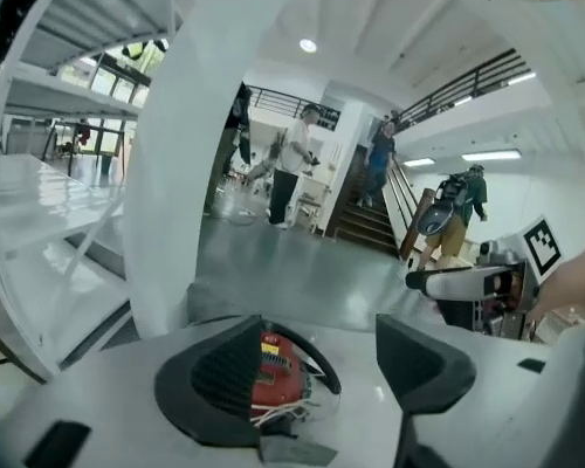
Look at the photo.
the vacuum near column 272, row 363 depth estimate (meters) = 0.40
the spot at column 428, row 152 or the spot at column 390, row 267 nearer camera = spot at column 390, row 267
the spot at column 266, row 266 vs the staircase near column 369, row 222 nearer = spot at column 266, row 266
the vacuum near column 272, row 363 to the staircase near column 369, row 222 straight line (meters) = 2.93
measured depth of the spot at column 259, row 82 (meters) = 4.93
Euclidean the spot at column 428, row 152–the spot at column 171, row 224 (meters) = 4.89
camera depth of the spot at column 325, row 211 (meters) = 2.40
